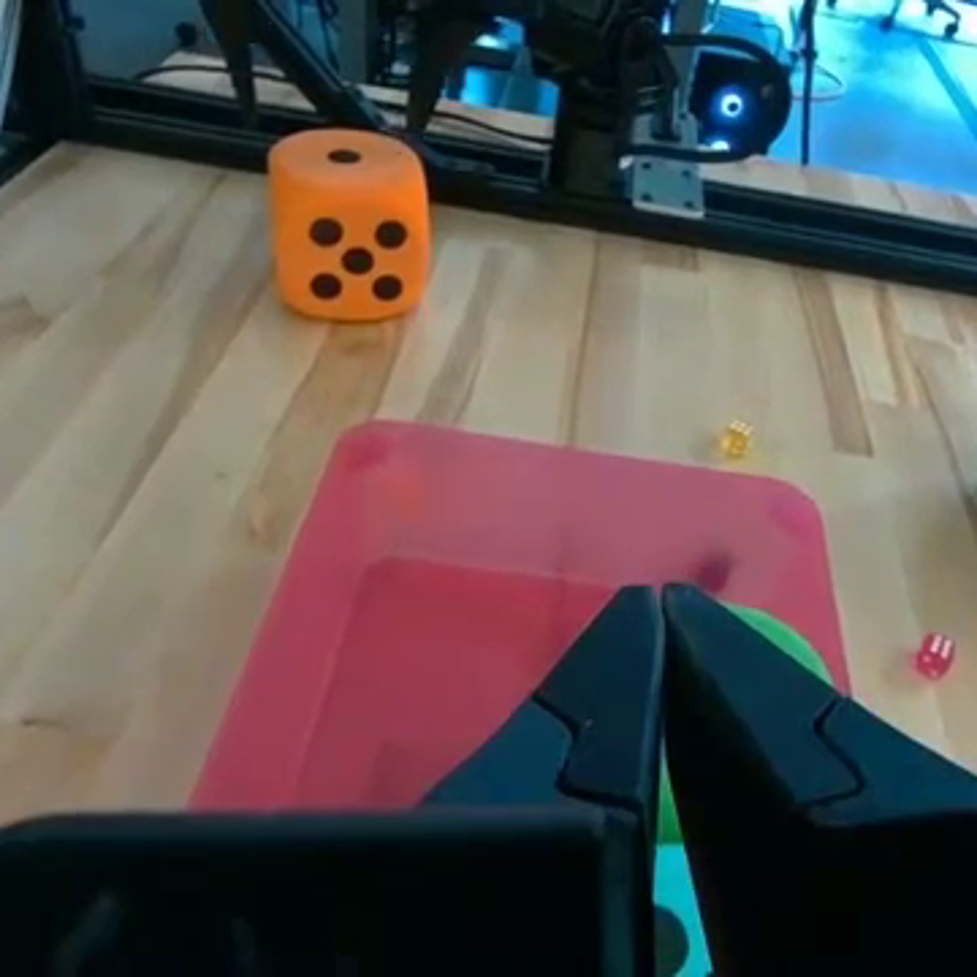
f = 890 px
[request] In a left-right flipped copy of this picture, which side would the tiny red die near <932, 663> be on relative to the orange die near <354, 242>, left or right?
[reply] Left
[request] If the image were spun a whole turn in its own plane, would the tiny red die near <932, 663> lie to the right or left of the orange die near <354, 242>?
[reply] Right
